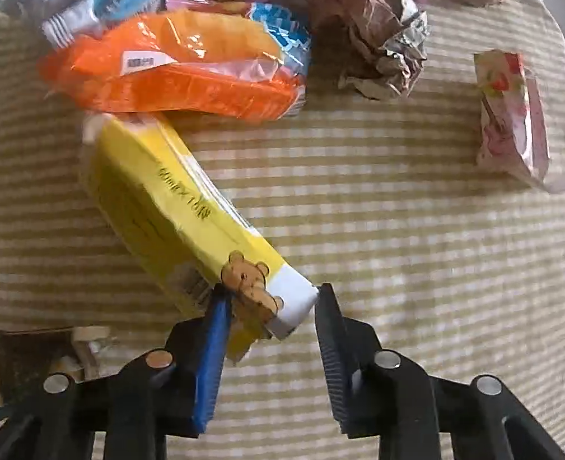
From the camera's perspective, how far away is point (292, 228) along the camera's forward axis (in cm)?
17.2

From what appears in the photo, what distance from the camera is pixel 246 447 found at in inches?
6.29

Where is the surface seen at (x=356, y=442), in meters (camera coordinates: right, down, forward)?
(0.042, 0.122, 0.166)

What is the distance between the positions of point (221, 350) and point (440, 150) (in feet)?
0.54

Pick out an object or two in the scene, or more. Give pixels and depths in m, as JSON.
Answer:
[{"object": "yellow carton", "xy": [183, 220], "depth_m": 0.108}, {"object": "orange wrapper", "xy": [183, 74], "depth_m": 0.112}, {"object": "checked tablecloth", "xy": [384, 226], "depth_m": 0.177}]

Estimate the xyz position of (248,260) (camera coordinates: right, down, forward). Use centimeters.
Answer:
(-1.1, 1.0, 10.9)

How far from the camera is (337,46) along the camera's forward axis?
0.18 metres

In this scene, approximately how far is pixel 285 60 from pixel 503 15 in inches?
8.72

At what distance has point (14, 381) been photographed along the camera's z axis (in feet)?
0.42

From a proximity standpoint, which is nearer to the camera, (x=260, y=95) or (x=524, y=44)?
(x=260, y=95)

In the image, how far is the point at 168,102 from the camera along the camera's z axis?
0.390ft

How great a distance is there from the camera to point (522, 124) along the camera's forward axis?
0.16 metres

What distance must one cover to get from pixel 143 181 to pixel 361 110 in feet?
0.41

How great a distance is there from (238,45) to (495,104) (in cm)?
14.6

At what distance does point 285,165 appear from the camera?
174 millimetres

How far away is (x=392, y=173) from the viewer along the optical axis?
0.18 meters

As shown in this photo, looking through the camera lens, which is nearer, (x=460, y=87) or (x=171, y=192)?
(x=171, y=192)

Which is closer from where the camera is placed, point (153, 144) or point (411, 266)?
point (153, 144)
